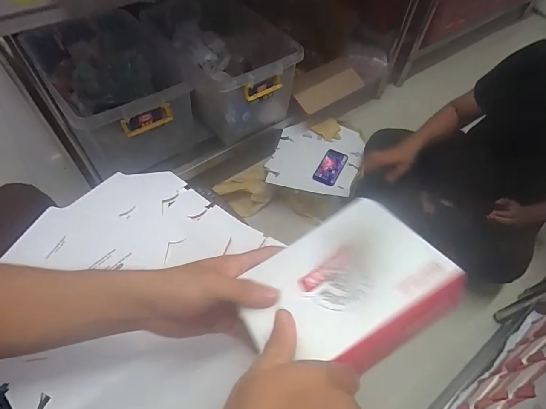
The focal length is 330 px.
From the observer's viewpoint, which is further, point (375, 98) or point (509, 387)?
point (375, 98)

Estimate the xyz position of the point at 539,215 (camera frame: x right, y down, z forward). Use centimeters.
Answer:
(82.3, 3.3, 99.1)

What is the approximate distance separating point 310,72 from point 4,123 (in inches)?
53.26

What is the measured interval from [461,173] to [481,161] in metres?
0.070

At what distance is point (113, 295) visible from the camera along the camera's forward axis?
1.007 ft

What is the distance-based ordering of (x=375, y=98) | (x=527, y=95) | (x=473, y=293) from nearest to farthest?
1. (x=527, y=95)
2. (x=473, y=293)
3. (x=375, y=98)

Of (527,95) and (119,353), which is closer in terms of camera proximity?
(119,353)

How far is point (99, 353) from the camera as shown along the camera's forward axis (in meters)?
0.420

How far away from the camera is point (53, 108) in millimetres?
686

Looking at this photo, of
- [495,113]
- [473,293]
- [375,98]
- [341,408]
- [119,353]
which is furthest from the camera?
[375,98]

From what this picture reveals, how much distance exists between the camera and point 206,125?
44.39 inches

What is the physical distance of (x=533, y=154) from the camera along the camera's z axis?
940mm

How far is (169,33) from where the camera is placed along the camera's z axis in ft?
3.694

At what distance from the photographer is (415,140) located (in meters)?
1.093

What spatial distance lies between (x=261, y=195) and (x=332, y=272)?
0.903m

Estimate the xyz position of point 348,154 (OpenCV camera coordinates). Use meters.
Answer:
(0.285, -0.187, 1.229)

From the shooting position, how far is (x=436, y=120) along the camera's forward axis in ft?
3.526

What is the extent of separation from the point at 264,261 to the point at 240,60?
1010 millimetres

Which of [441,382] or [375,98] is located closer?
[441,382]

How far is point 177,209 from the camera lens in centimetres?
57.0

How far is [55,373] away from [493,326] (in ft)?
3.817

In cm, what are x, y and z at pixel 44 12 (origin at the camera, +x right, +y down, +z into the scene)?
(-36.7, -30.8, 53.7)

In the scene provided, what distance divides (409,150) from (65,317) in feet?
3.503
